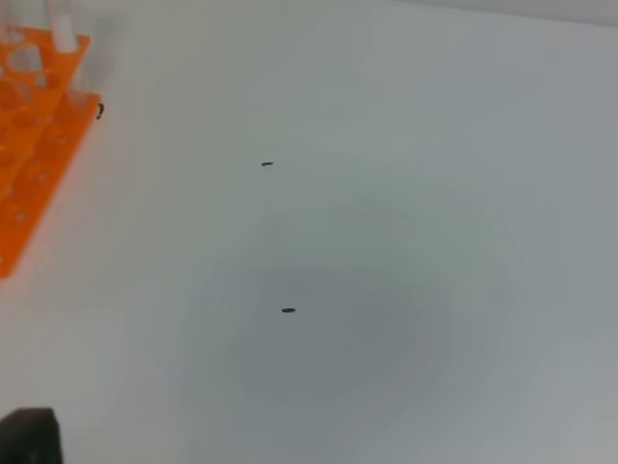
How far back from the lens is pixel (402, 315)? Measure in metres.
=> about 0.472 m
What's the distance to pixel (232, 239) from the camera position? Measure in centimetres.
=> about 50.7 cm
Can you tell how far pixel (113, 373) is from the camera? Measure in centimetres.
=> about 43.9 cm
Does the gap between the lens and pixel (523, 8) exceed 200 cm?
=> no
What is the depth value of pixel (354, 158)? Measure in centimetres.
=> about 56.3 cm
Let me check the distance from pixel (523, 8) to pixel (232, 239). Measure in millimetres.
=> about 349 mm
